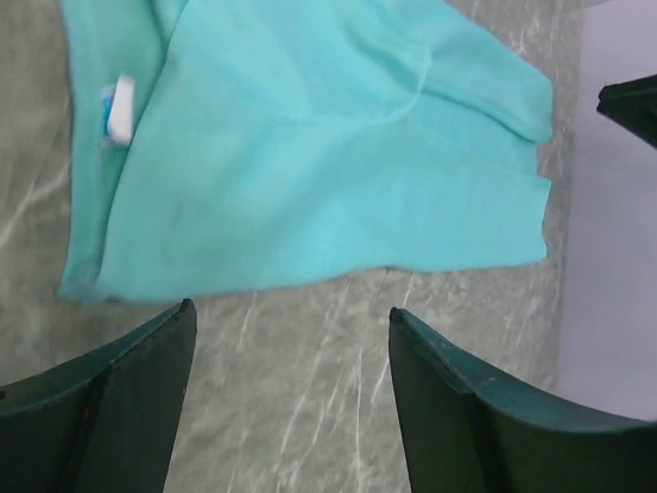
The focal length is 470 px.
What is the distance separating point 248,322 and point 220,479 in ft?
0.303

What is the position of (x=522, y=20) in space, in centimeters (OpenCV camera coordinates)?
(23.7, -27.6, 58.3)

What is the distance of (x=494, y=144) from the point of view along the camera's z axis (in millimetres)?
529

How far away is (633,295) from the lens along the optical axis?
709 millimetres

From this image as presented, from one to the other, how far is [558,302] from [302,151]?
1.984 feet

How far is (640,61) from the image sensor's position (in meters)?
0.751

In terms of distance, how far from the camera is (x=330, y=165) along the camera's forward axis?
0.312 m

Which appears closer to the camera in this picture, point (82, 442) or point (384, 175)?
point (82, 442)

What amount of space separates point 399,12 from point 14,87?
282 mm

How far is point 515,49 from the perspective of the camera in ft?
1.871

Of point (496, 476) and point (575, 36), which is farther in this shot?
point (575, 36)

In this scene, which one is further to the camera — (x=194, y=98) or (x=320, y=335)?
(x=320, y=335)

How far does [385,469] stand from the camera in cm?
38.9

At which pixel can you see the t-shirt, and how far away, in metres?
(311, 151), 0.290 metres

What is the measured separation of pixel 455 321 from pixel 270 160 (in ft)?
0.960

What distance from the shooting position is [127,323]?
0.221 metres

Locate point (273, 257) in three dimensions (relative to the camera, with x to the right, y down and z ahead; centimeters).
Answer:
(-3.3, 0.6, 27.7)

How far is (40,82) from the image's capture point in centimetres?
19.1
